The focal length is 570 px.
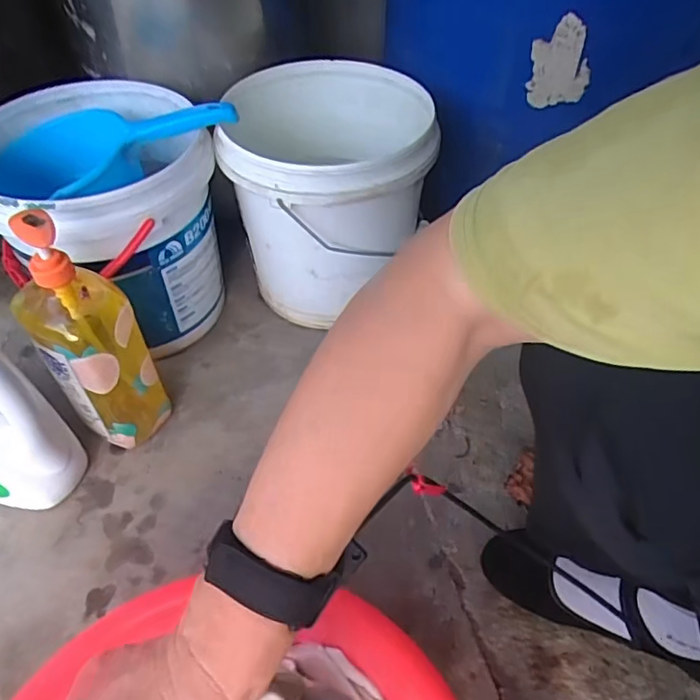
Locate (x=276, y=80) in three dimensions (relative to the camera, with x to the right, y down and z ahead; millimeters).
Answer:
(-101, -370, 780)

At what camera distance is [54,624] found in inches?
21.79

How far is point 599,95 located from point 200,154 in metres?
0.58

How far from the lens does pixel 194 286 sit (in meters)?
0.73

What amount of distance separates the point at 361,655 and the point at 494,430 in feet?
1.07

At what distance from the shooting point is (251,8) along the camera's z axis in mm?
740

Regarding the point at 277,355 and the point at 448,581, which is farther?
the point at 277,355

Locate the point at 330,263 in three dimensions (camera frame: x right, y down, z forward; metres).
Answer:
(-0.024, -0.106, 0.696)

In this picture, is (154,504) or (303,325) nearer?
(154,504)

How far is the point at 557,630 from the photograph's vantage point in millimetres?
551

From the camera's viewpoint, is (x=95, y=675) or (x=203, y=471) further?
(x=203, y=471)

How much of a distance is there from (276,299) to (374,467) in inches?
21.57

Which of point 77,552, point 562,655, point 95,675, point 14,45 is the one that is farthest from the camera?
point 14,45

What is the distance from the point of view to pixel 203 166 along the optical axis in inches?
26.13

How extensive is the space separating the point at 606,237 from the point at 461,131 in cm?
59.4

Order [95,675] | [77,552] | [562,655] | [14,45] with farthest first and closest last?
1. [14,45]
2. [77,552]
3. [562,655]
4. [95,675]

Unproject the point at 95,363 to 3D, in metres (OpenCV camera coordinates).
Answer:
(-0.248, 0.013, 0.555)

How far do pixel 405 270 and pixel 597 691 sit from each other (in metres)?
0.48

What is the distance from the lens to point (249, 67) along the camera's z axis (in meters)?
0.79

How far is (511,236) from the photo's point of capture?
0.23 meters

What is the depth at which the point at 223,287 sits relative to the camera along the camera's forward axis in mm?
847

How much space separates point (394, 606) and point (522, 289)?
44.4 cm

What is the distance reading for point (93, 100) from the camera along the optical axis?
725mm
